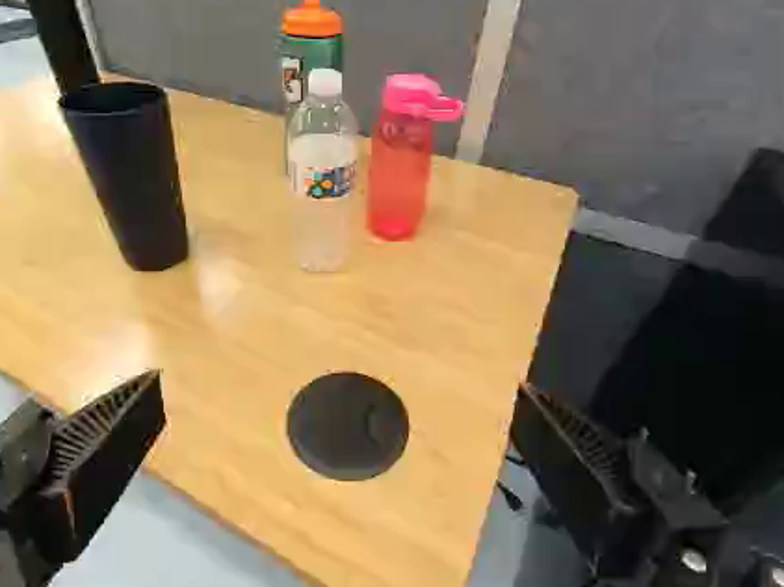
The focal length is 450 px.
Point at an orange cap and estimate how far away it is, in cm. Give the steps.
Position in the image: (309, 19)
Edges: (283, 15), (339, 15)
Apparent size = 339 − 283 = 56 px
True size ≈ 6.3 cm
Depth = focal length × true size ÷ apparent size = 450 × 6.3 ÷ 56 = 50.6 cm
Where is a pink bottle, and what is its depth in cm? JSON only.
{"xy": [413, 103], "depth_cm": 43.2}
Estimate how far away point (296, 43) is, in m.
0.508
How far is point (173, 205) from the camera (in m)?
0.448
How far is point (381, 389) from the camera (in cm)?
36.9
